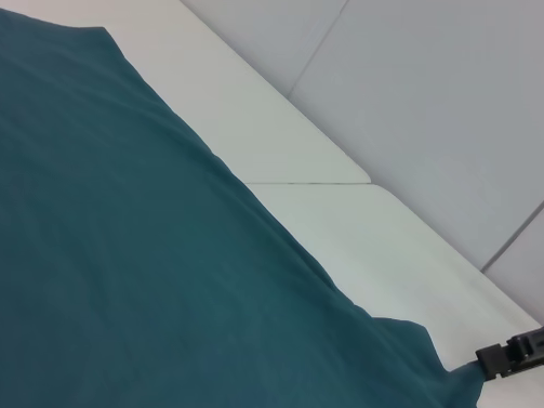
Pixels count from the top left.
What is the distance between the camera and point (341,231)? 68.4 cm
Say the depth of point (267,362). 43.0 cm
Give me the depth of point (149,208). 50.3 cm
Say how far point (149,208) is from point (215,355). 14.4 cm
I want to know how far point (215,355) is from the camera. 40.6 cm
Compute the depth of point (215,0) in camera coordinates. 103.7 cm
